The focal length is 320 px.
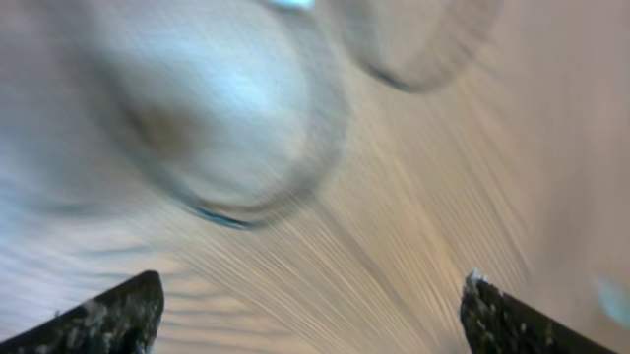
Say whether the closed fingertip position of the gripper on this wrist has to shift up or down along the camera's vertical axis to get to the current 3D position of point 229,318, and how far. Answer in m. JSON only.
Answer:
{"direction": "down", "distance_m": 0.061}

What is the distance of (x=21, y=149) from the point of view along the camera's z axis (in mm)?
128

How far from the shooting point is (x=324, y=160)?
206 mm

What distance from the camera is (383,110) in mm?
215

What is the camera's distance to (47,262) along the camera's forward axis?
147mm

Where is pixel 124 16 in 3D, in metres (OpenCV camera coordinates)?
(-0.078, -0.066, 0.129)

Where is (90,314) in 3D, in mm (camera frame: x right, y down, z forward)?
(-47, 29, 66)

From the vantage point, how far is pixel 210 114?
160 millimetres

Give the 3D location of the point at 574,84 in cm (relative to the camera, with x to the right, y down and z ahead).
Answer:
(27.1, -9.9, 33.2)

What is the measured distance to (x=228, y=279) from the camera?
0.202 m

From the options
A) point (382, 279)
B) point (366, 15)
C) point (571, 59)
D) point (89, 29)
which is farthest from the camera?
point (571, 59)

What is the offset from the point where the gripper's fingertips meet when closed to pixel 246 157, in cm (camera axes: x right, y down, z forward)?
(-3.8, -4.5, 8.3)

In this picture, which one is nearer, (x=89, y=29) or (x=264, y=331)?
(x=89, y=29)

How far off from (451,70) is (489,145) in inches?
3.94

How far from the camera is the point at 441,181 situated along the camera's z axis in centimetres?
27.8

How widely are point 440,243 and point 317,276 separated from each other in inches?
5.56

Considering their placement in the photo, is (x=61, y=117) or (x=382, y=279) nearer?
(x=61, y=117)

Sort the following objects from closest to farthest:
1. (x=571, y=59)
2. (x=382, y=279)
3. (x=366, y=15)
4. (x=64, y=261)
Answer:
1. (x=64, y=261)
2. (x=366, y=15)
3. (x=382, y=279)
4. (x=571, y=59)

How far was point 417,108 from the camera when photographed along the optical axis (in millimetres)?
231

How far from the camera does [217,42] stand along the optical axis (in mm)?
149

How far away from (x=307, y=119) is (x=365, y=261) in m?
0.136

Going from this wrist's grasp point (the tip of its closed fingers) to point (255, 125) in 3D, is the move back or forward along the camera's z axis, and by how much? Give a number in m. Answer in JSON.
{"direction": "forward", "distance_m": 0.078}

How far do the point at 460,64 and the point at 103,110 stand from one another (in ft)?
0.750

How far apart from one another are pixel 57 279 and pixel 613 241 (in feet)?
2.861

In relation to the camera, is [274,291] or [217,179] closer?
[217,179]

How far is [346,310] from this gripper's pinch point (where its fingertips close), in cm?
20.2
